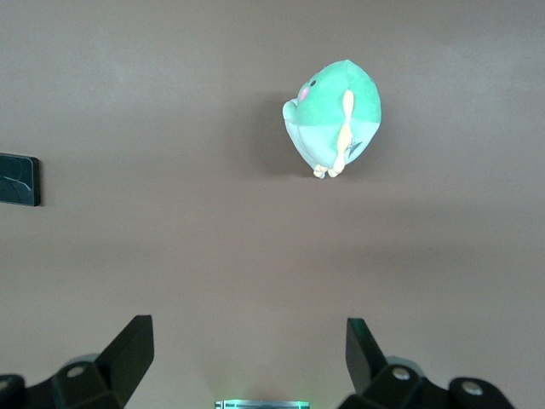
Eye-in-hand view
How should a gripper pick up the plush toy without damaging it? Close gently around the middle of its soft body, using only light force.
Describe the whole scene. A green and pale blue plush toy with a pink cheek lies on a plain grey surface. A dark, flat-looking object is cut off by the left edge, and a shiny strip with bright green-blue edges shows at the bottom. Two black gripper fingers reach in from the lower corners.
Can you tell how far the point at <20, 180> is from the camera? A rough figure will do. 22 inches
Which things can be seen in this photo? A plush toy, a dark rectangular object, a glowing-looking strip at the bottom edge, and two black gripper fingers
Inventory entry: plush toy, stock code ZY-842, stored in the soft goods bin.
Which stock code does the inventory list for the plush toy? ZY-842
